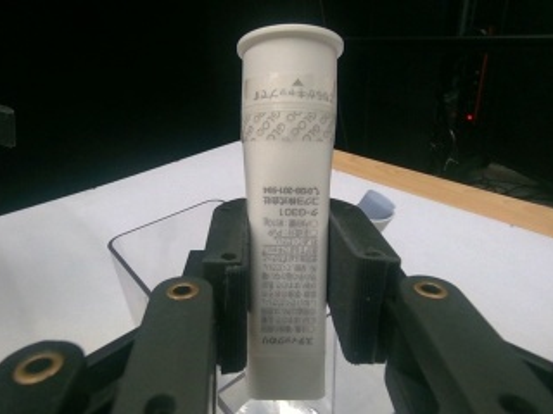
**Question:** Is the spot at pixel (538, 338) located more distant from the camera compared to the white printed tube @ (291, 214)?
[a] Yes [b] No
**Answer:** a

